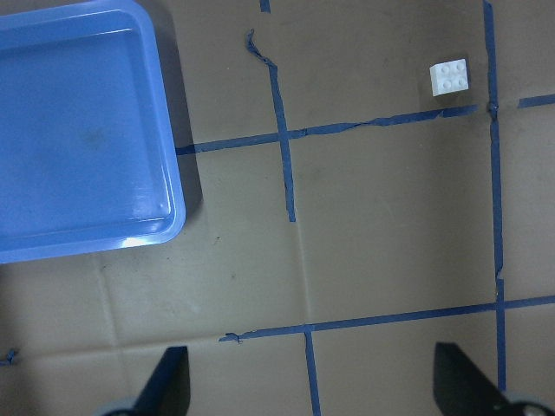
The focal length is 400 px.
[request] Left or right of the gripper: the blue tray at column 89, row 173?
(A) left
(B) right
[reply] (A) left
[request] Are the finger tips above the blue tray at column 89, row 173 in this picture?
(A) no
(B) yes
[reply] (A) no
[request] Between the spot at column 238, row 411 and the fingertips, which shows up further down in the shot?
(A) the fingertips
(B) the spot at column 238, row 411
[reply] (B) the spot at column 238, row 411
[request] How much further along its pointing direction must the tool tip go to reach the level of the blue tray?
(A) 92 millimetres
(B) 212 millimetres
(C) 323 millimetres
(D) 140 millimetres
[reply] (C) 323 millimetres
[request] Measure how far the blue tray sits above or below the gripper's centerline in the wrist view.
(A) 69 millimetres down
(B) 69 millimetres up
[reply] (B) 69 millimetres up
